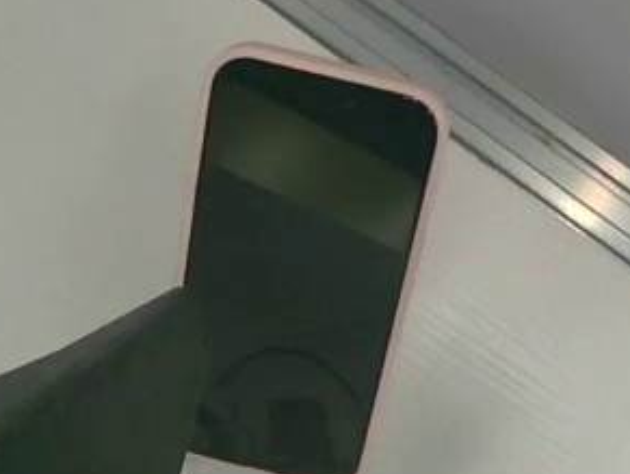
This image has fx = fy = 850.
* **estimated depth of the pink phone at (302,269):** 11.0 in
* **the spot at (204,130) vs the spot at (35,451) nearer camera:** the spot at (35,451)
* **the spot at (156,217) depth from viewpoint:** 16.3 in
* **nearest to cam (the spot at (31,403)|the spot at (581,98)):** the spot at (31,403)
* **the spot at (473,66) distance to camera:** 17.3 in
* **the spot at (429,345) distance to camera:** 15.5 in
